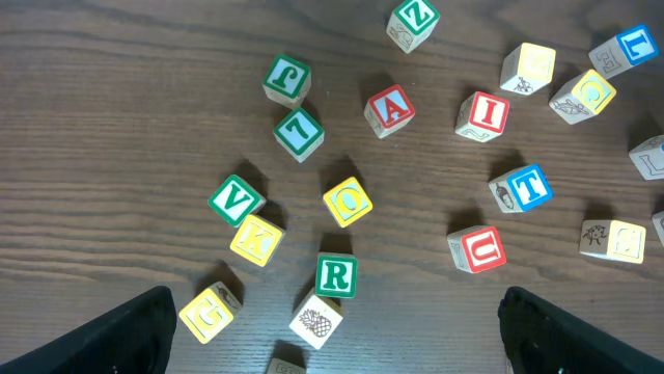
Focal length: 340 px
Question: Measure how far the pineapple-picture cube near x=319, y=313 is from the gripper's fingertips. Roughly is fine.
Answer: 166 mm

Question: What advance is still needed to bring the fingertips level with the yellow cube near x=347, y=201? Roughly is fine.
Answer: 158 mm

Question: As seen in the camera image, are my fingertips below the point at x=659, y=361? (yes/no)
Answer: no

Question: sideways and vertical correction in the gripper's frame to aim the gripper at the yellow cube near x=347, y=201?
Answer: right by 10 mm and down by 52 mm

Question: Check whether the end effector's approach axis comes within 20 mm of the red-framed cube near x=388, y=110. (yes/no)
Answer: no

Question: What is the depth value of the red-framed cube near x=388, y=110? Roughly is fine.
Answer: 269 mm

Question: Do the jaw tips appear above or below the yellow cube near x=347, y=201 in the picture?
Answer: below

